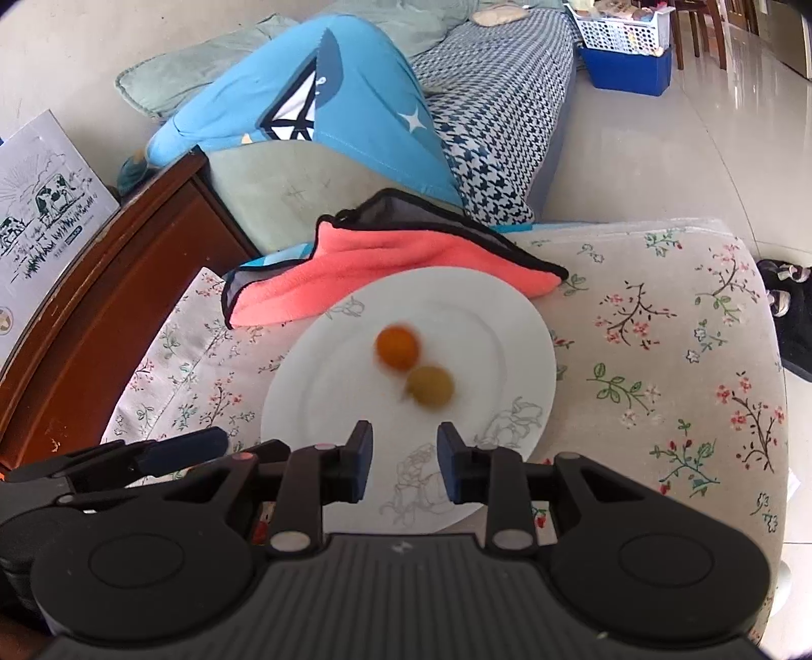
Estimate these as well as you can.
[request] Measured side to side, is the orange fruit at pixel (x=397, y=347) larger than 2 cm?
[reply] yes
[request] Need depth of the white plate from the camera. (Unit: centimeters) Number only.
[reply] 26.1
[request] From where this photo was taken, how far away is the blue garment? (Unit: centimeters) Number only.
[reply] 29.6
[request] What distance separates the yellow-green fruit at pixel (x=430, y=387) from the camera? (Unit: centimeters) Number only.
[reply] 22.7
